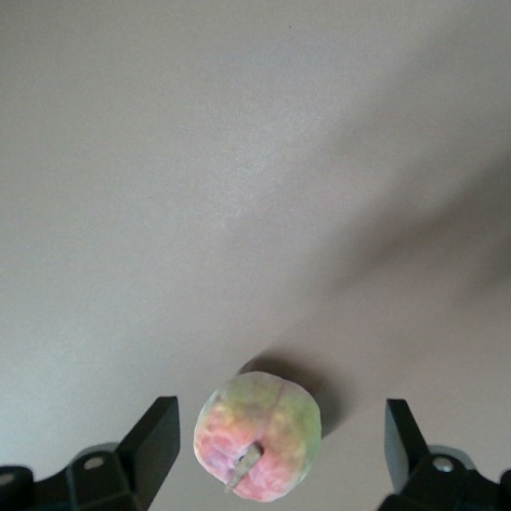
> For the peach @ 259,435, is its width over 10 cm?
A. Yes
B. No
B
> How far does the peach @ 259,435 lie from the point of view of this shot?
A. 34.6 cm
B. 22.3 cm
B
